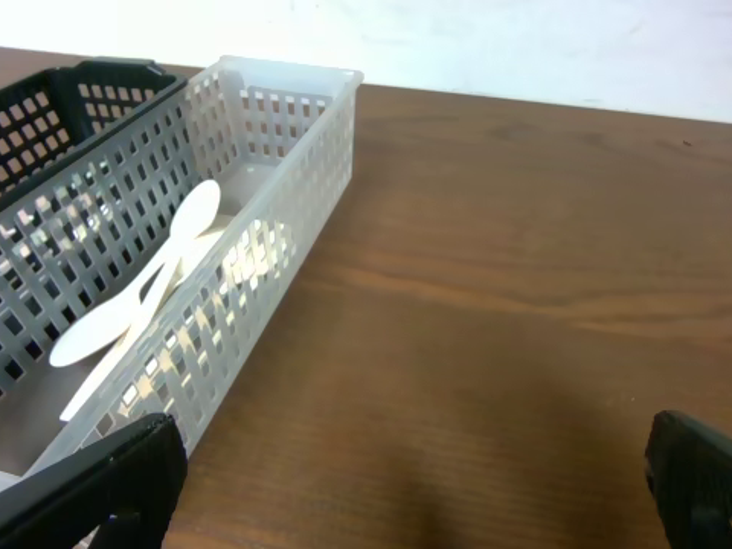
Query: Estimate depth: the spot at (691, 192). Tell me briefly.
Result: Its depth is about 41.2 cm.
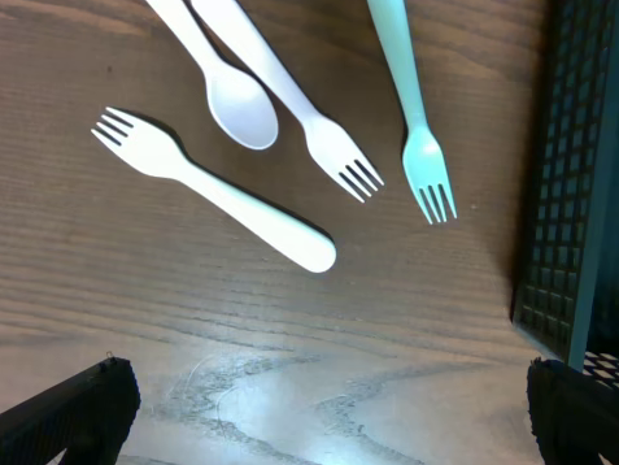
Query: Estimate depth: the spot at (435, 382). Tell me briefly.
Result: Its depth is about 26.1 cm.
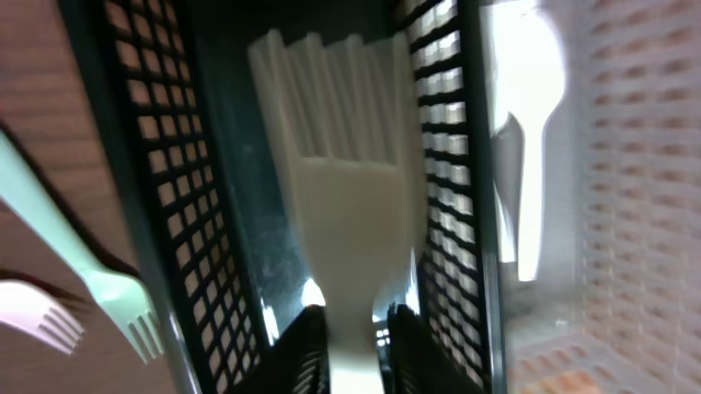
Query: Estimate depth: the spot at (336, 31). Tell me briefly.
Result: Its depth is about 18.2 cm.
